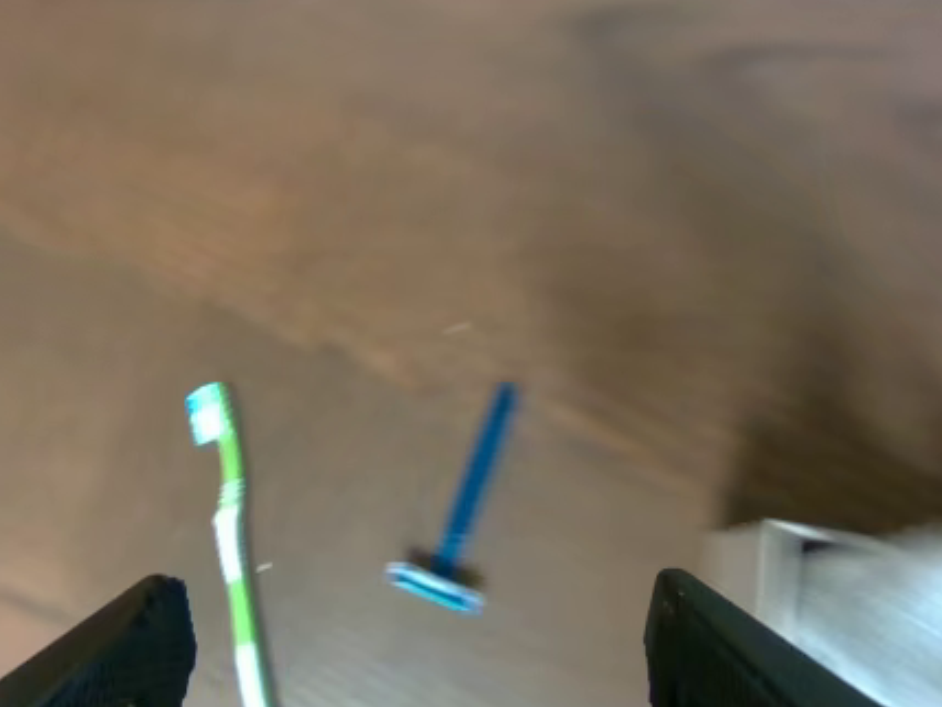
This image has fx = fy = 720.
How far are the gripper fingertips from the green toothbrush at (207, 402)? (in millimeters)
330 mm in a straight line.
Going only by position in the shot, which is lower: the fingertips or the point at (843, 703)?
The point at (843, 703) is lower in the shot.
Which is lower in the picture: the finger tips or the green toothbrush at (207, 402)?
The finger tips are lower in the picture.
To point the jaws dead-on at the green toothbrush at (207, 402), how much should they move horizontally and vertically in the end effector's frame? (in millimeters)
Go 109 mm left and 130 mm down.
